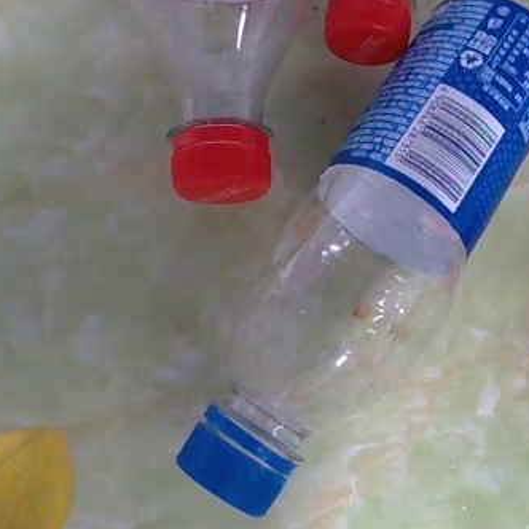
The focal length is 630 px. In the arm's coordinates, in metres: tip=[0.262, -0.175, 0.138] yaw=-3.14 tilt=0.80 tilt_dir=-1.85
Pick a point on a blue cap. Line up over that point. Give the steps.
Blue cap: at (231, 459)
Spot straight below the gripper: (272, 405)
Error right in the image ≈ -0.010 m
Error up in the image ≈ -0.014 m
Image right, in the arm's axes = (cos(yaw), sin(yaw)) = (cos(-3.14), sin(-3.14)) = (-1.000, -0.002)
Image up, in the arm's axes = (-sin(yaw), cos(yaw)) = (0.002, -1.000)
Move = error right × image right + error up × image up = -0.010 × (-1.000, -0.002) + (-0.014) × (0.002, -1.000) = (0.010, 0.014) m
Goal = tip + move = (0.262, -0.175) + (0.010, 0.014) = (0.272, -0.161) m
Distance to move = √(0.010² + 0.014²) = 0.017 m
Lined up already (within 0.02 m)? 0.017 < 0.02, so yes
